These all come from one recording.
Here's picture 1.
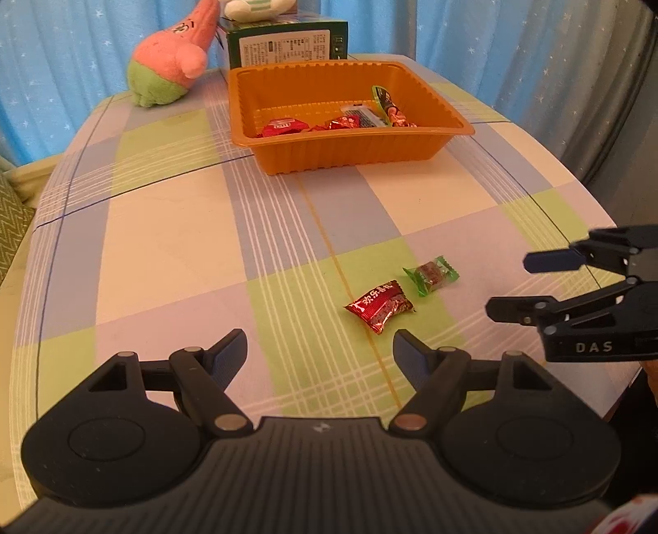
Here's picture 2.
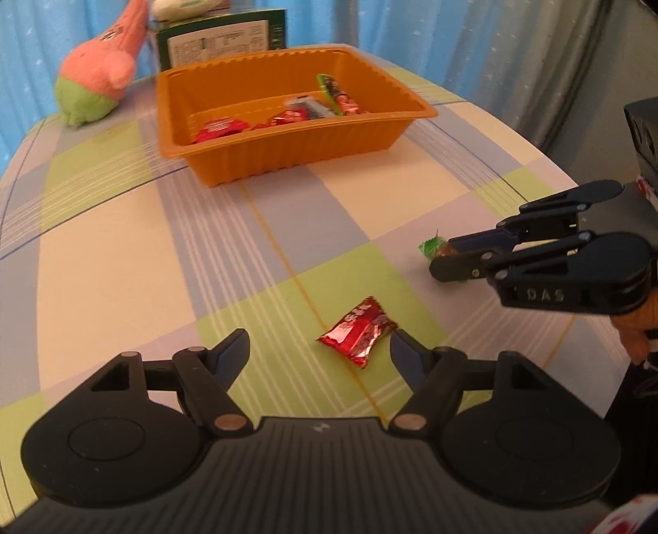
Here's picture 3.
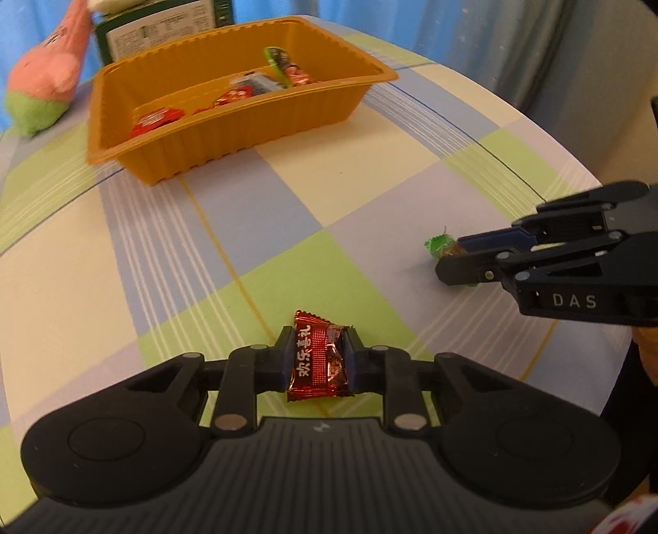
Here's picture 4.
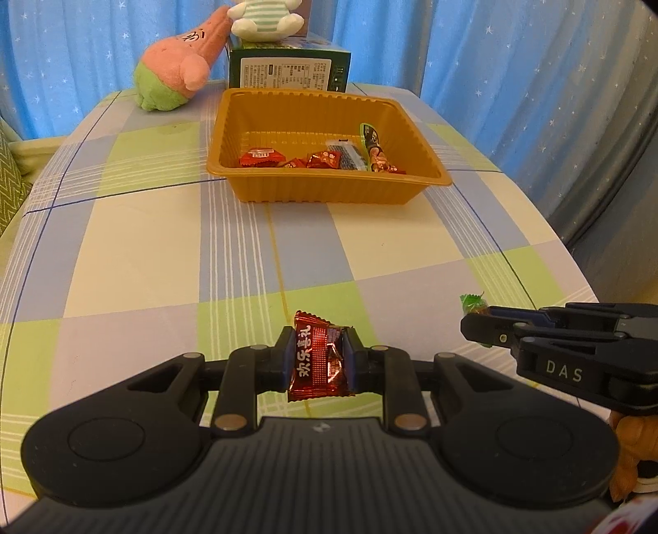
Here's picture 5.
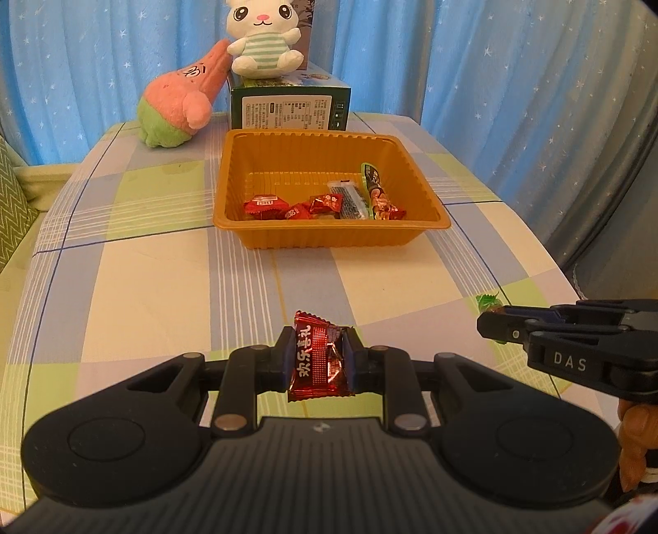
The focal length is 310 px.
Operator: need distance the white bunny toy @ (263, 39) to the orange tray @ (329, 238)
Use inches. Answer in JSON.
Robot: {"estimate_in": 14}
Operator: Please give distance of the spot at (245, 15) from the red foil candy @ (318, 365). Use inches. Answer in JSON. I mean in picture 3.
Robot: {"estimate_in": 33}
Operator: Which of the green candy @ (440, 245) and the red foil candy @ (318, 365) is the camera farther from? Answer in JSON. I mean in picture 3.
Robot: {"estimate": "green candy"}
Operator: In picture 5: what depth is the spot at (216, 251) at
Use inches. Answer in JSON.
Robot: {"estimate_in": 14}
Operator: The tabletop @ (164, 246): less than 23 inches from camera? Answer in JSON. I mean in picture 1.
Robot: {"estimate": true}
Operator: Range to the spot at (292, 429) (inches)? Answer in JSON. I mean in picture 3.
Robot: {"estimate_in": 2}
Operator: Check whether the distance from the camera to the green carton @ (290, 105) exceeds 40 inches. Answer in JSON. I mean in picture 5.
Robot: {"estimate": false}
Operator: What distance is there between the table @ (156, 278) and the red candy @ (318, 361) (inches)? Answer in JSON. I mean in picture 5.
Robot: {"estimate_in": 10}
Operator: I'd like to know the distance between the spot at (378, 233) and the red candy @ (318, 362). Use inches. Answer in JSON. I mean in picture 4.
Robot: {"estimate_in": 9}
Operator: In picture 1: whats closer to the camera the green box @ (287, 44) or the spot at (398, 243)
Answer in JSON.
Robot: {"estimate": "spot at (398, 243)"}
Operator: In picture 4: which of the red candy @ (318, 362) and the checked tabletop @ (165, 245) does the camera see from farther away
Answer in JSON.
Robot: {"estimate": "checked tabletop"}
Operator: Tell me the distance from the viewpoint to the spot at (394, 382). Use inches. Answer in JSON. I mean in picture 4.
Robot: {"estimate_in": 3}
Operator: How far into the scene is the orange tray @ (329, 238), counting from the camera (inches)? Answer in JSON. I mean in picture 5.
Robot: {"estimate_in": 14}
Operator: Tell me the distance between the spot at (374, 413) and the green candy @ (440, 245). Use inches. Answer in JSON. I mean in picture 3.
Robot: {"estimate_in": 4}
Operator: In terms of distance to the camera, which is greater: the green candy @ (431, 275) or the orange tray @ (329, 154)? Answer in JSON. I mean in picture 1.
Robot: {"estimate": "orange tray"}
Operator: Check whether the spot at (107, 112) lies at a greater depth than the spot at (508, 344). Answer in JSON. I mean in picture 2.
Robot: {"estimate": true}
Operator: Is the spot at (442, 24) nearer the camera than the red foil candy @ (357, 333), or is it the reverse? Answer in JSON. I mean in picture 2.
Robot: {"estimate": "red foil candy @ (357, 333)"}
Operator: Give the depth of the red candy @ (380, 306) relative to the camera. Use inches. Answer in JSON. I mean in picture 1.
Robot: {"estimate_in": 9}
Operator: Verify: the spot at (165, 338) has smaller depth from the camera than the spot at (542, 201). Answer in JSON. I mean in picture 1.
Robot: {"estimate": true}
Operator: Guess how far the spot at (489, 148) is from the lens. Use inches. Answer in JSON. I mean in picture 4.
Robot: {"estimate_in": 37}
